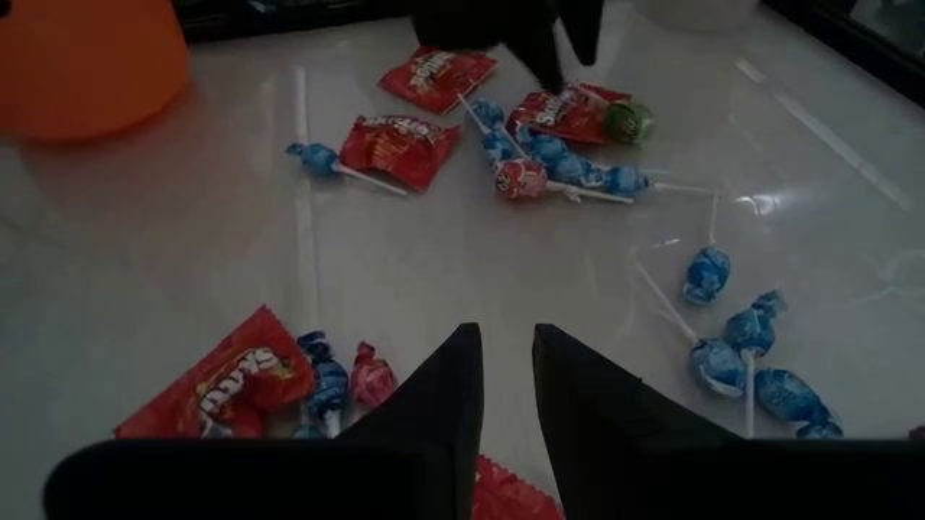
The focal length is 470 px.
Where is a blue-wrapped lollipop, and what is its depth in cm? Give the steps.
Position in the image: (785, 395)
Endpoints: (784, 419), (813, 390)
Span in pixels = √((813 - 784)² + (419 - 390)²) = 41 px
Actual span ≈ 1.7 cm
Distance from the camera = focal length · actual span / span in pixels = 470 · 1.7 / 41 = 19.5 cm
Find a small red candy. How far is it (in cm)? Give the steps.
Position in the image: (370, 377)
Endpoints: (350, 390), (385, 361)
Span in pixels = √((385 - 350)² + (390 - 361)²) = 45 px
Actual span ≈ 2.0 cm
Distance from the camera = focal length · actual span / span in pixels = 470 · 2.0 / 45 = 20.9 cm
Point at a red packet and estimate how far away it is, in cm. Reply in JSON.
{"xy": [441, 74], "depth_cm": 38.1}
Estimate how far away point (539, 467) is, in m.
0.201
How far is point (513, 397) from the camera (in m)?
0.220
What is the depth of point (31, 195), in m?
0.315
